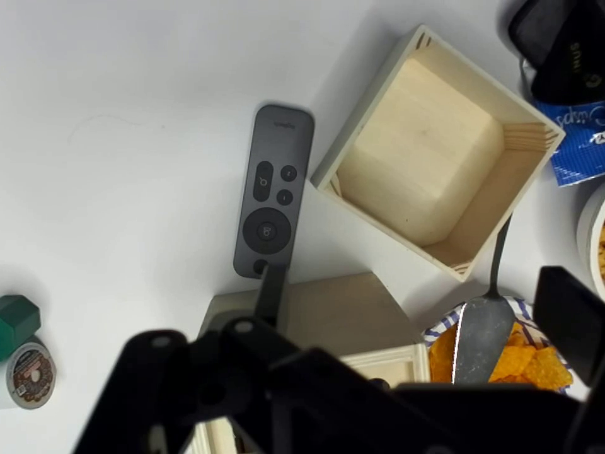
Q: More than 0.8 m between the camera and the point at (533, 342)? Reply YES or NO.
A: NO
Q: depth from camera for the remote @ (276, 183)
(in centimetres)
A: 37.1
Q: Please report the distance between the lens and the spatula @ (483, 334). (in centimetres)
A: 37.4
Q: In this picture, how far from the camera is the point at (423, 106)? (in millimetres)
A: 370
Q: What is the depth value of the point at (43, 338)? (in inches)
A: 15.3
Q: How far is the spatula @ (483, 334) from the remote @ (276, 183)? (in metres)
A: 0.209
